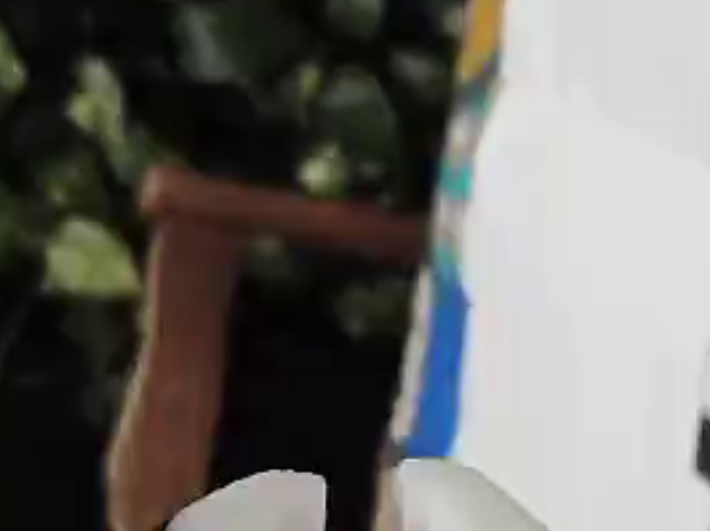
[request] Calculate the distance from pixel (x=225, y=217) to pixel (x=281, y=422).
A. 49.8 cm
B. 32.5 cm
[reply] B
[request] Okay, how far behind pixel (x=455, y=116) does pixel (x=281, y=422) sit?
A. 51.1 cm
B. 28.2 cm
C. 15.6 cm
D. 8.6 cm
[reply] A
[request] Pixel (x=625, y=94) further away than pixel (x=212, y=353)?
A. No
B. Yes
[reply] A
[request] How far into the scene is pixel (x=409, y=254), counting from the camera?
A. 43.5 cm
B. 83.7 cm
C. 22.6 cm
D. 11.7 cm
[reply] B
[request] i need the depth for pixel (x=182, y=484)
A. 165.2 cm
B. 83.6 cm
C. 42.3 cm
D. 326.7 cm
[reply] B
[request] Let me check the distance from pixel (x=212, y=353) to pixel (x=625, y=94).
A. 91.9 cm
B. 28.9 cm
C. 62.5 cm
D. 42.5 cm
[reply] D
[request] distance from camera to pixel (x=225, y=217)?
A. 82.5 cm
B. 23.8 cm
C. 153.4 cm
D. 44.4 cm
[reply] A
